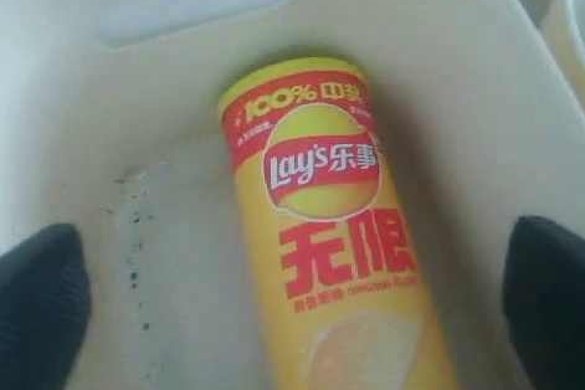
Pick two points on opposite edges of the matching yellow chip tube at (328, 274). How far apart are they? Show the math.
Actual size ≈ 6.0 cm
Endpoints: (260, 293), (413, 252)
Size in pixels = √((413 − 260)² + (293 − 252)²) = 158 px
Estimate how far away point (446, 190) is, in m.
0.242
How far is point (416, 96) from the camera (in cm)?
24.0
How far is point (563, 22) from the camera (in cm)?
17.4
